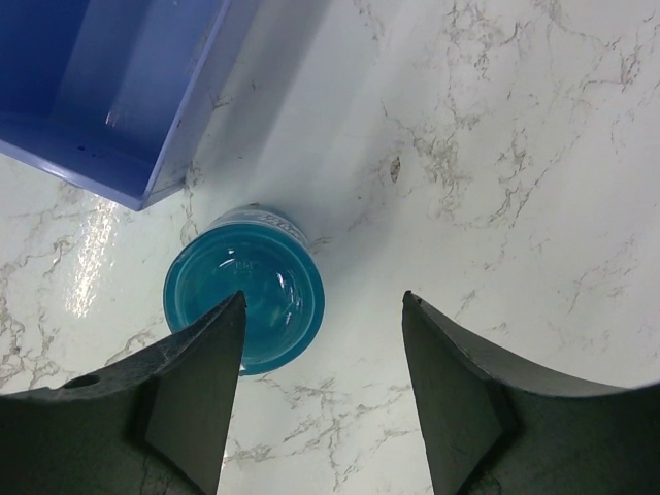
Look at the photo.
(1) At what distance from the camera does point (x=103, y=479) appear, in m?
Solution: About 0.060 meters.
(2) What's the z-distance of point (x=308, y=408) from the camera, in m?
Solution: About 0.255 meters.
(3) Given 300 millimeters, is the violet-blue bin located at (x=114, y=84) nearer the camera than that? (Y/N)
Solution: Y.
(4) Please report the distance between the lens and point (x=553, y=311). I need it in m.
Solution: About 0.256 meters.
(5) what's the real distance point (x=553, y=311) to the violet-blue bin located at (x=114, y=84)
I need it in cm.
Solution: About 28.5 centimeters.
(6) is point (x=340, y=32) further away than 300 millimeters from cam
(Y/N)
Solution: N.
